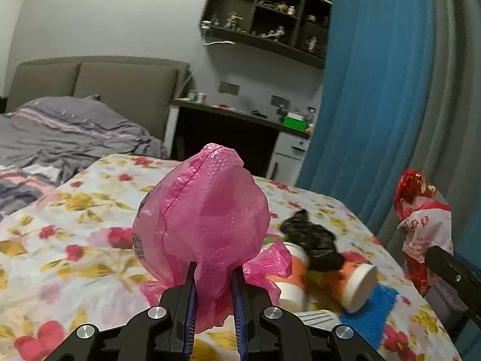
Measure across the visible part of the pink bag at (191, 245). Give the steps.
Physical size ~ 6.6 cm
Edges: (143, 266), (269, 212)
Size in the image = sqrt((269 - 143)**2 + (266 - 212)**2) = 137 px
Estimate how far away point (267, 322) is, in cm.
7.1
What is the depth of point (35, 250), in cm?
24.1
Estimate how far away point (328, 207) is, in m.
0.65
